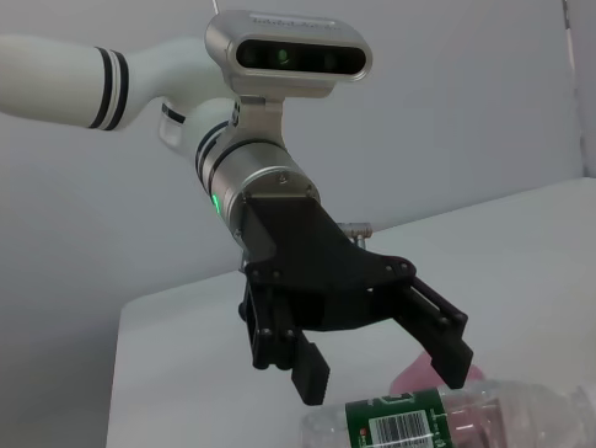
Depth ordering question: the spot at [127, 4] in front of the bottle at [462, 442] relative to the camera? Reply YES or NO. NO
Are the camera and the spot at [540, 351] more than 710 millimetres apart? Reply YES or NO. NO
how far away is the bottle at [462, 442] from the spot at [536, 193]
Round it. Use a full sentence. The direct distance between the spot at [536, 193] and the bottle at [462, 442] works out to 57 centimetres.
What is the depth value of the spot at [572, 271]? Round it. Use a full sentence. Relative to the camera, the spot at [572, 271] sits at a depth of 68 centimetres.
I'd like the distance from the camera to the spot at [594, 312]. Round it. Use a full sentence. Relative to the camera, the spot at [594, 312] sits at a depth of 60 centimetres.
